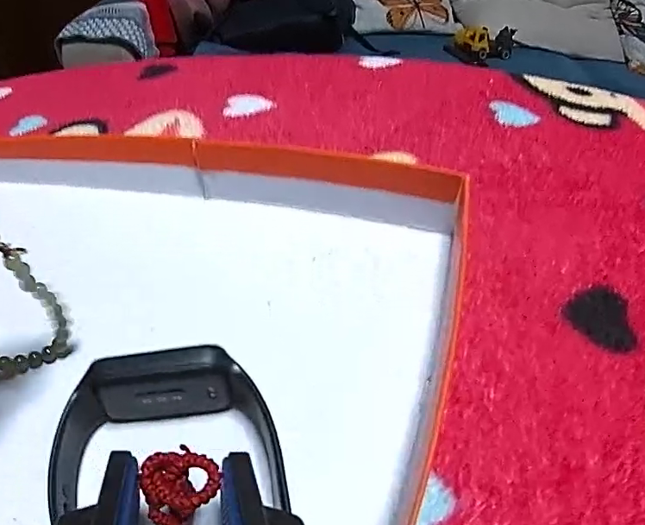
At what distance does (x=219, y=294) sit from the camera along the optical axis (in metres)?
0.194

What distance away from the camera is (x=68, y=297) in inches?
7.62

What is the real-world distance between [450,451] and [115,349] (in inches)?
4.68

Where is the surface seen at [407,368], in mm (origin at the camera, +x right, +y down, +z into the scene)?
(28, 33, 169)

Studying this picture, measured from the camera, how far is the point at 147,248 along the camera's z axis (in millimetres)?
214

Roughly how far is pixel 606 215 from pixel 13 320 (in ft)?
0.891

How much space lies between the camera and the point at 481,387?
16.8cm

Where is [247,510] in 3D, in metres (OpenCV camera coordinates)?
(-0.013, 0.047, 0.091)

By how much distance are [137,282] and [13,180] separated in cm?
13.2

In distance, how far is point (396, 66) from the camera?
13.97 inches

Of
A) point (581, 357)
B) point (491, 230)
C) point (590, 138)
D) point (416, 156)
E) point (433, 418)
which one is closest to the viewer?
point (433, 418)

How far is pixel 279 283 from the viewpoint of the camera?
0.196 meters

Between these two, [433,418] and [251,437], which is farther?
[251,437]

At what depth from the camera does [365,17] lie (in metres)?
1.363

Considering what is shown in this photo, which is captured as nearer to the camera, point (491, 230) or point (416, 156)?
point (491, 230)

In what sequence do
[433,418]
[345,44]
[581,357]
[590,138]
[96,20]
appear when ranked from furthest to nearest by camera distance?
1. [345,44]
2. [96,20]
3. [590,138]
4. [581,357]
5. [433,418]

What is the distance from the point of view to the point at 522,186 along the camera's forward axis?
0.811 feet

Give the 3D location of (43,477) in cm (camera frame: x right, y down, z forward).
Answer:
(-8.4, 6.6, 13.6)

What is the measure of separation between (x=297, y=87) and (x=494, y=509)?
0.274 meters

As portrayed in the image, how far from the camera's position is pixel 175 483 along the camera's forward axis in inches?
4.55

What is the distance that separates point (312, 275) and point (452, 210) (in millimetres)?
63

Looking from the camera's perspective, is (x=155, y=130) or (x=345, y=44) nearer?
(x=155, y=130)

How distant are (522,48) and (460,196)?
1379 millimetres
